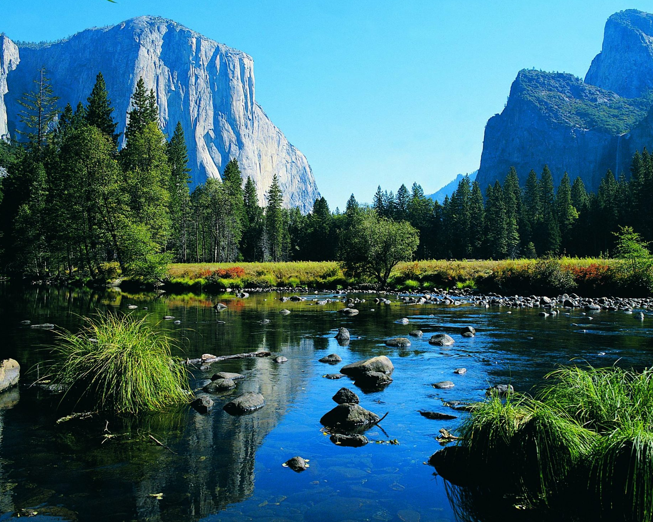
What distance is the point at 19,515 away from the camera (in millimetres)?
6453

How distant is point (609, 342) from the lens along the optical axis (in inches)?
705

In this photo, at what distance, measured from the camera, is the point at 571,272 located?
3908 cm

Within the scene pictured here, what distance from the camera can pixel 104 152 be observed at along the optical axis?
4515cm

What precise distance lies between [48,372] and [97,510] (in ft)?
25.2

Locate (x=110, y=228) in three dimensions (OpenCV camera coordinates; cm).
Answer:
(-1843, -284, 4409)

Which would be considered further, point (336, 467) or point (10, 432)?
point (10, 432)

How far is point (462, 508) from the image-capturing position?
6.41m

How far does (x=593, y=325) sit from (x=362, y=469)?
1940 centimetres

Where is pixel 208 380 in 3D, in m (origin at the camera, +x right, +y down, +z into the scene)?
(-2.97, 3.07, 13.01)

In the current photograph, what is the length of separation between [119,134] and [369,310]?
50.9 meters

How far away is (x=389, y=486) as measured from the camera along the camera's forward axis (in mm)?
7036

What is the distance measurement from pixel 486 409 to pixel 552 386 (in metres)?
1.19

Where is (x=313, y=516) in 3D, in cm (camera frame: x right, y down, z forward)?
(-14, 320, 630)

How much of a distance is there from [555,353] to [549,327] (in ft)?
22.8

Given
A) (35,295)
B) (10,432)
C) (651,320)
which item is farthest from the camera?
(35,295)

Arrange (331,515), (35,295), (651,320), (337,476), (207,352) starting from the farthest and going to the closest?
(35,295), (651,320), (207,352), (337,476), (331,515)

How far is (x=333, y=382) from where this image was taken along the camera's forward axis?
43.0 ft

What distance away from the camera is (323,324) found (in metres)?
24.3

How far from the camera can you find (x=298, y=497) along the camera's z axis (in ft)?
22.3

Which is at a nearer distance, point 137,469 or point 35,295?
point 137,469

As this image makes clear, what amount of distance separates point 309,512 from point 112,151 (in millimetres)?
53196
